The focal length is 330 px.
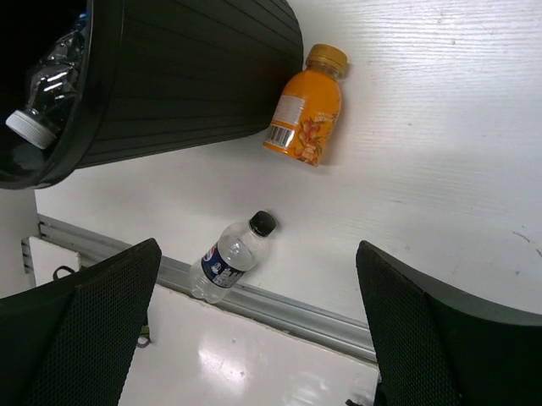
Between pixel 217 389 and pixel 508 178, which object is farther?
pixel 217 389

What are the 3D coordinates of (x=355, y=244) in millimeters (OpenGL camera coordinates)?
(99, -43, -389)

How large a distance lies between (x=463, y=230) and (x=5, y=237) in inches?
36.13

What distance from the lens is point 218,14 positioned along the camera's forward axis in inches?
8.71

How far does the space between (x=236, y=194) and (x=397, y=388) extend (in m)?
0.376

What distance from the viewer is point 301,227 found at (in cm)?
42.0

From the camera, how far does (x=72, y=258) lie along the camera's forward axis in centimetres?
70.0

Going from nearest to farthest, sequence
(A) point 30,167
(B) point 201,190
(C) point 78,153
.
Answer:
(C) point 78,153 → (A) point 30,167 → (B) point 201,190

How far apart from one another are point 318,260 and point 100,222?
1.459ft

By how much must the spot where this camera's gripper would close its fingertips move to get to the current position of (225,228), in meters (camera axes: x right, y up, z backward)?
(-0.054, -0.011, -0.288)

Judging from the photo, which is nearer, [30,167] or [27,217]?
[30,167]

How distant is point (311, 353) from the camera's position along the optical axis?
448 mm

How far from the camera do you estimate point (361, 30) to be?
338 mm

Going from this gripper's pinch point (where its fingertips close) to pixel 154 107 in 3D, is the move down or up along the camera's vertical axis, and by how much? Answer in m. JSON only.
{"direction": "up", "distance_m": 0.080}

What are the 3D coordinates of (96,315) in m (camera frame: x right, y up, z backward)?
(-0.051, -0.032, -0.096)

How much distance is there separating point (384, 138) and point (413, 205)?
0.251ft

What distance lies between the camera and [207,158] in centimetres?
47.0

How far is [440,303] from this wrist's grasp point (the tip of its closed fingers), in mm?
85

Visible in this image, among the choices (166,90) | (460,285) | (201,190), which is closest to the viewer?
(166,90)

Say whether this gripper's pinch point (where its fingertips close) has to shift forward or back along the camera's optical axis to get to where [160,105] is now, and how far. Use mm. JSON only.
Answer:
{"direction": "forward", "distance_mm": 62}

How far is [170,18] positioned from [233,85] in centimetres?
9.0

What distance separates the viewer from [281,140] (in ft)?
1.069

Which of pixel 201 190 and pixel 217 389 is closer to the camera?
pixel 201 190

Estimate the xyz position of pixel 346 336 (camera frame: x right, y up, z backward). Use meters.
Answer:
(0.096, -0.163, -0.420)

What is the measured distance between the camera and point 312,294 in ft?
1.421

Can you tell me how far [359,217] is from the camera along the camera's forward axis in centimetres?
38.0

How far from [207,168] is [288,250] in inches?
6.44
